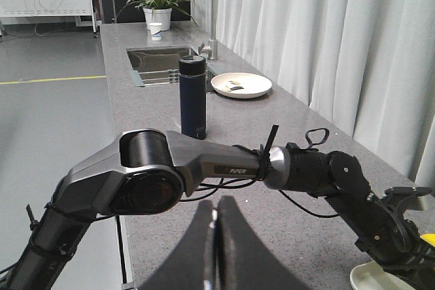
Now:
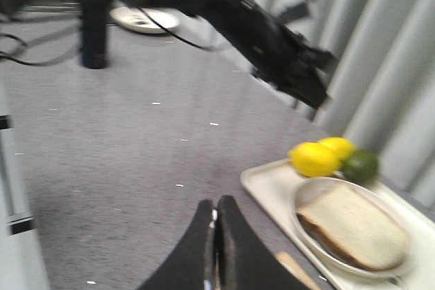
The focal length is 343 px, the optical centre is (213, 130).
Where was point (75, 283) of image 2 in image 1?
out of view
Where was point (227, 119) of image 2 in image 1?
hidden
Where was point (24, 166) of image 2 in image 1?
[131, 251]
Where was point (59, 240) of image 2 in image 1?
out of view
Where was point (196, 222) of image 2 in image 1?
on the gripper
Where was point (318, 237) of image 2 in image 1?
out of view
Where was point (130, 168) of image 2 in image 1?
hidden
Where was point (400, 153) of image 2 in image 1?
out of view
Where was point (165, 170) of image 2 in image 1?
hidden
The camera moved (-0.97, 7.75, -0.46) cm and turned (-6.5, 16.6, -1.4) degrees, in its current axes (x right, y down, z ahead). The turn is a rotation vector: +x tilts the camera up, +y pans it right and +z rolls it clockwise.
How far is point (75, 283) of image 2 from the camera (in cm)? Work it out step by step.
In image 1: out of view, so can't triangulate
Depth by eye ~ 40.1 cm
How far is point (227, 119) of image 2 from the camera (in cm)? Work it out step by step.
In image 1: hidden, so can't triangulate
Depth by eye ~ 78.9 cm
